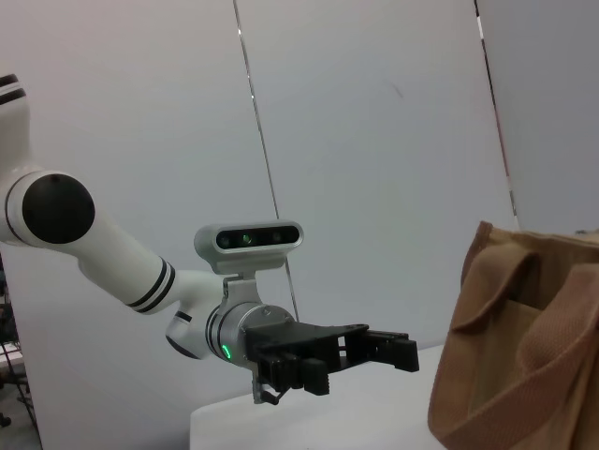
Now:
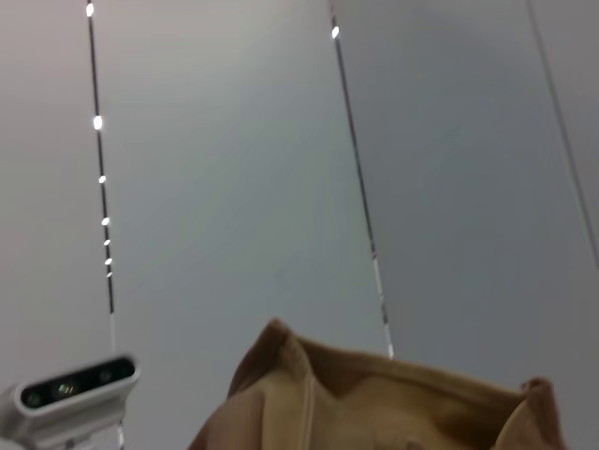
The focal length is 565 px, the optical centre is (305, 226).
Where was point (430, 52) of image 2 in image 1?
out of view
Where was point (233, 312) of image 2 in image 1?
[362, 125]
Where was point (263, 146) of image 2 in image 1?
out of view
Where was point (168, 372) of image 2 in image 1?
[314, 178]
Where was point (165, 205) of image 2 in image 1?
[293, 30]
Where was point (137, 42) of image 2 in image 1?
out of view
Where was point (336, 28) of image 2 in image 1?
out of view
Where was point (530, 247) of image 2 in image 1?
out of view
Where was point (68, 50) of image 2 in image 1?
out of view
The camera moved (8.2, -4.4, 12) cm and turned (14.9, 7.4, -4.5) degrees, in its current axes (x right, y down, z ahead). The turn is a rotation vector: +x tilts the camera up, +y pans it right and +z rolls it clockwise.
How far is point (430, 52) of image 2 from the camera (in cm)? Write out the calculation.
Match in image 1: out of view, so can't triangulate
Estimated depth ≈ 81.4 cm
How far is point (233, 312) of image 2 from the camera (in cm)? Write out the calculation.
Match in image 1: (362, 125)
Lens distortion: small
With the camera's turn undone = (362, 125) rotated by (-14.9, -7.4, 4.5) degrees = (290, 275)
Shift in x = 290 - 233 = 57 px
Pixels from centre = 290 - 305 = -15 px
Depth = (focal length * move right - pixels from centre * move ahead) / shift = (565 * 8.2 - (-15) * 12) / 57 = (4633 - (-180)) / 57 = 4813 / 57 = 84.4 cm
